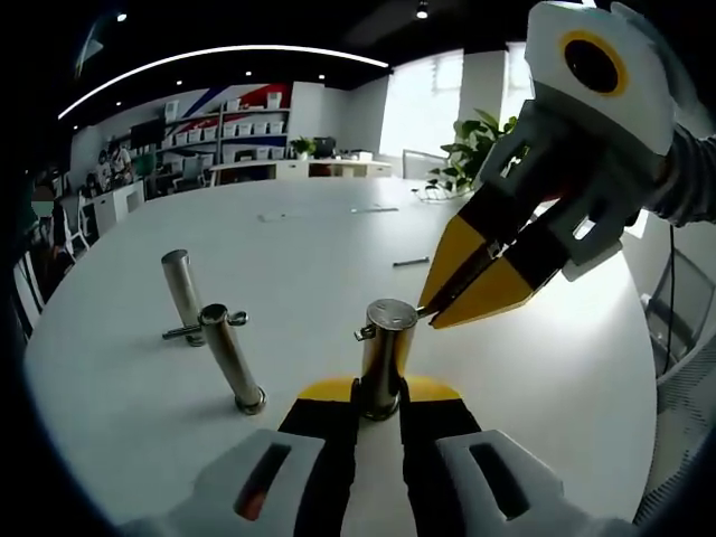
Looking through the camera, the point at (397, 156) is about 356 centimeters away.
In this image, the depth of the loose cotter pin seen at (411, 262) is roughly 28 centimeters.
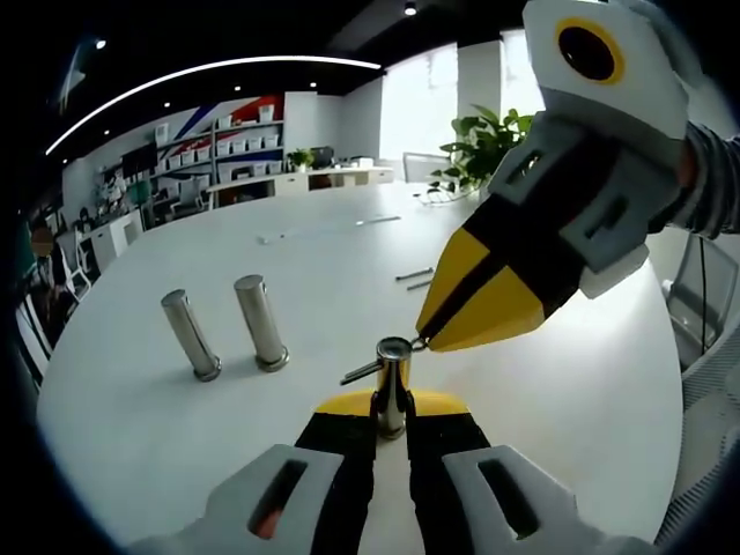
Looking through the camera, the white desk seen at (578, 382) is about 13 centimeters away.
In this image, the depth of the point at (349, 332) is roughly 19 centimeters.
